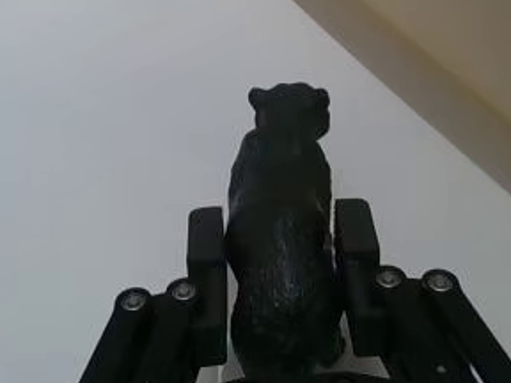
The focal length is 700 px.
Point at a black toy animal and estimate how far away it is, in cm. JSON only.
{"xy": [279, 222], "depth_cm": 16.1}
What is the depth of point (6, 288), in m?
0.216
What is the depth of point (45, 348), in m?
0.203
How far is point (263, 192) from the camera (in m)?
0.167
